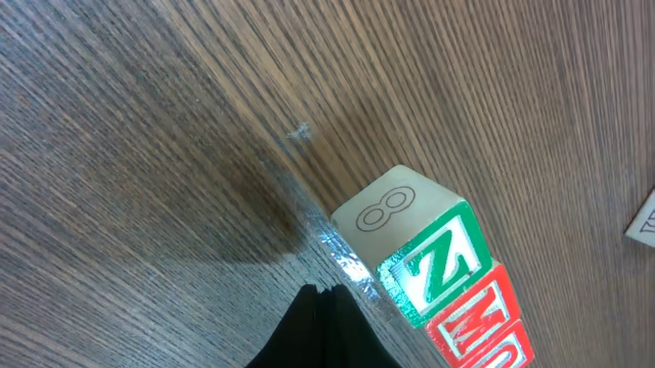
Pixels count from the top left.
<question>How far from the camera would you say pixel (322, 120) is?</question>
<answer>It's 95 millimeters away.</answer>
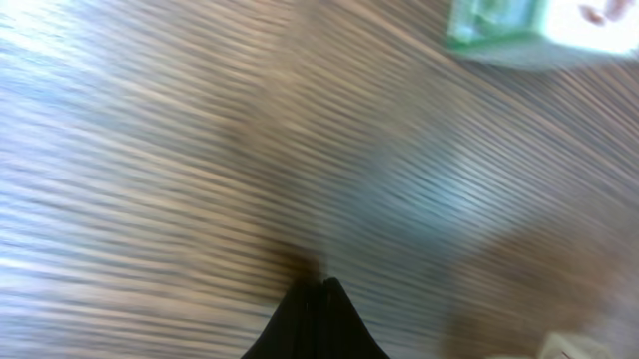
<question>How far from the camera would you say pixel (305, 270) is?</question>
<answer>It's 99 millimeters away.</answer>
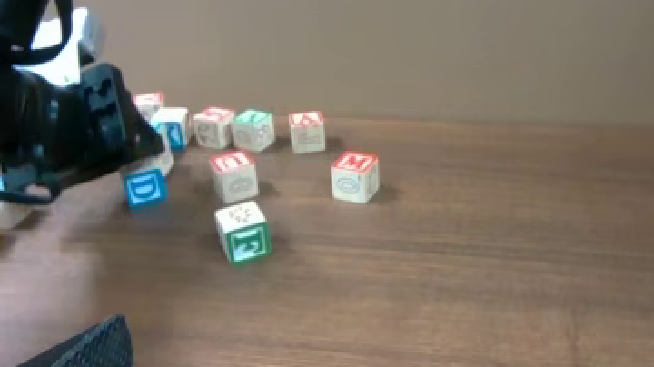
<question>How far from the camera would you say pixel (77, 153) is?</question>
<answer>It's 438 millimeters away.</answer>
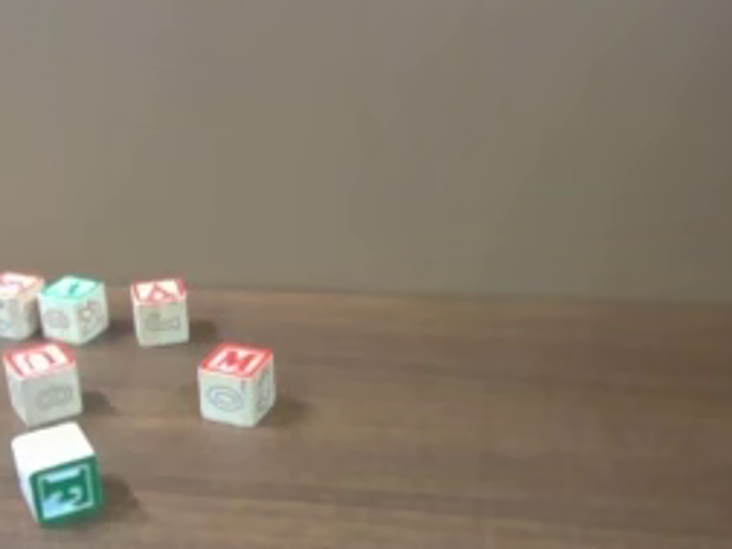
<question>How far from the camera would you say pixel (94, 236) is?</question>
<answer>It's 635 millimeters away.</answer>
